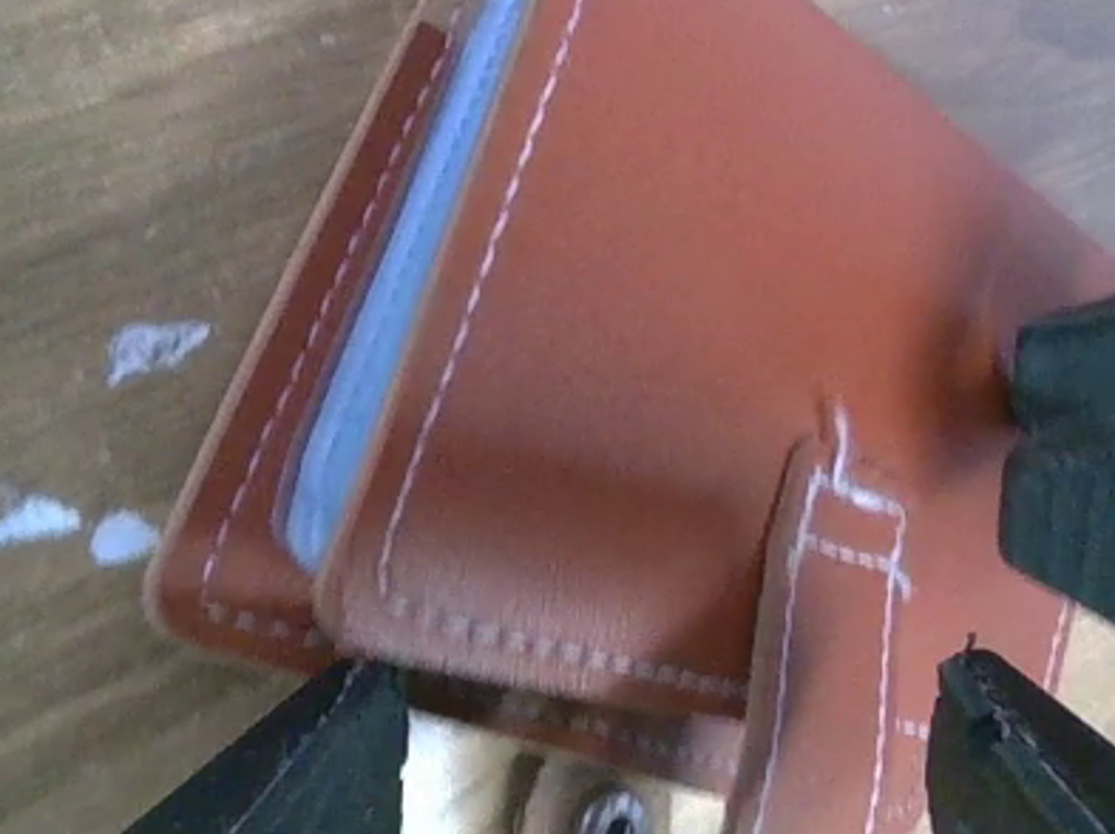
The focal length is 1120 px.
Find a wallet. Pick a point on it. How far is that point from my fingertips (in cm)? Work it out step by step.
Where the fingertips would meet: pixel (665, 726), depth ≈ 9.5 cm
Wallet: pixel (614, 426), depth ≈ 9.5 cm
Ahead = object depth − fingertip depth = 9.5 − 9.5 = 0.0 cm
Right of the fingertips ≈ -0.4 cm
Down from the fingertips ≈ -2.6 cm
Distance = √(ahead² + right² + down²) = √(0.0² + (-0.4)² + (-2.6)²) = 2.6 cm
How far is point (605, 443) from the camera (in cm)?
9.4
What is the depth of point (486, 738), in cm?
11.3
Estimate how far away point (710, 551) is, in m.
0.10
